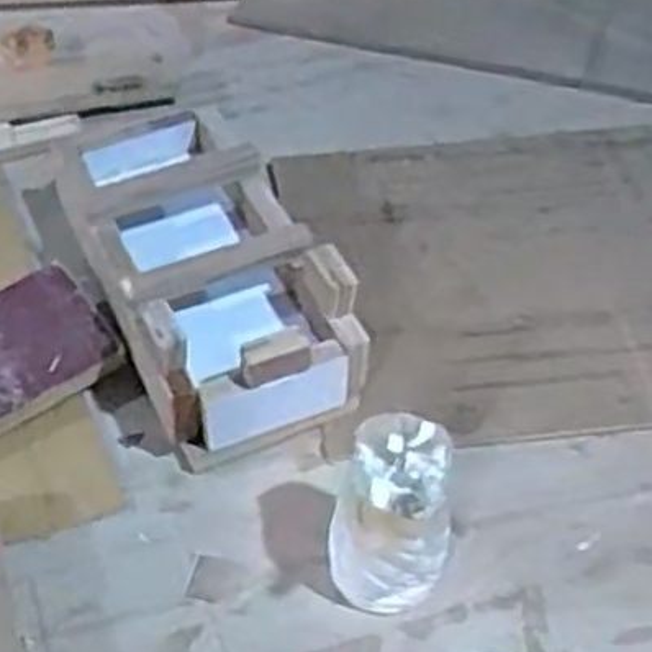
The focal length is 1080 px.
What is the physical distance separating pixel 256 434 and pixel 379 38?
1.557ft

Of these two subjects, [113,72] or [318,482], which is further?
[113,72]

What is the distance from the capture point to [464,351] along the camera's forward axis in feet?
2.51

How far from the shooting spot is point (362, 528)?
57.6cm

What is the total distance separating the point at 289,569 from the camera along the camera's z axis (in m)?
0.65

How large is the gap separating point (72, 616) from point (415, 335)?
11.99 inches

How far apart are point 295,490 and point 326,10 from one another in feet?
1.73

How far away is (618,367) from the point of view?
760mm

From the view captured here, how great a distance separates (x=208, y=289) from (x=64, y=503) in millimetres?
172

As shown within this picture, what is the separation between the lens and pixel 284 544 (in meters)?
0.65

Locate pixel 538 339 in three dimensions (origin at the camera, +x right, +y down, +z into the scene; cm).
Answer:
(14.1, 1.1, 77.0)

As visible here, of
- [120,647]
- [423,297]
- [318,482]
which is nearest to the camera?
[120,647]

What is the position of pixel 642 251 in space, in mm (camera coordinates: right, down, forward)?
(226, -53, 840)

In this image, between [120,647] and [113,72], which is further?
[113,72]

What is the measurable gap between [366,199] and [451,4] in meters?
0.28

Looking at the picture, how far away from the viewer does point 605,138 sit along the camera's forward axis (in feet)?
3.00

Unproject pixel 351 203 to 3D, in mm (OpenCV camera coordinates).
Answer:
(17, -93, 854)

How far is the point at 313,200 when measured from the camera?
0.85 m

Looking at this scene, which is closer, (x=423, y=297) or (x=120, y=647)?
(x=120, y=647)

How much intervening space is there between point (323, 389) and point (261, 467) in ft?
0.22

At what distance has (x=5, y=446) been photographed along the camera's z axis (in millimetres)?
668

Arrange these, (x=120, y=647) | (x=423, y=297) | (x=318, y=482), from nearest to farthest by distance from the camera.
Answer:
1. (x=120, y=647)
2. (x=318, y=482)
3. (x=423, y=297)

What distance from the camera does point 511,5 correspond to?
1.03 meters
